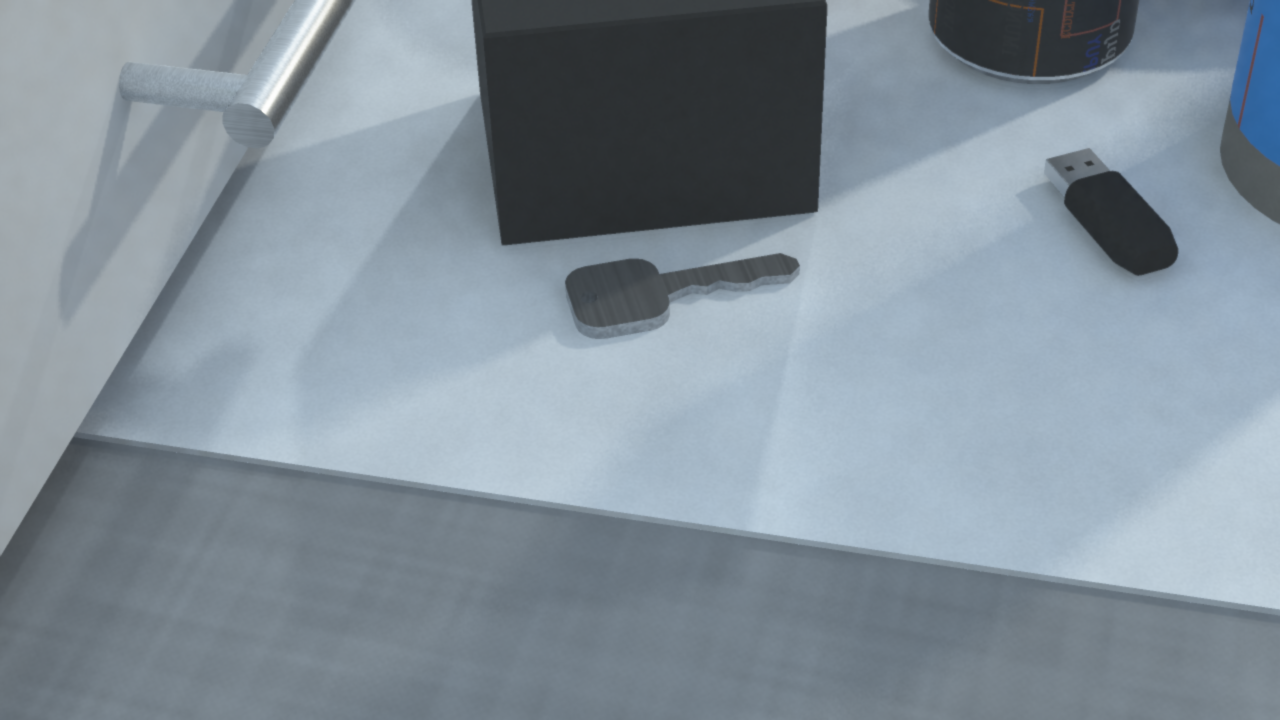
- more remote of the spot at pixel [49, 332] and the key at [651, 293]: the key at [651, 293]
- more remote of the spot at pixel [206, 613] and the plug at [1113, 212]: the plug at [1113, 212]
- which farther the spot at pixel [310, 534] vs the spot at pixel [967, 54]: the spot at pixel [967, 54]
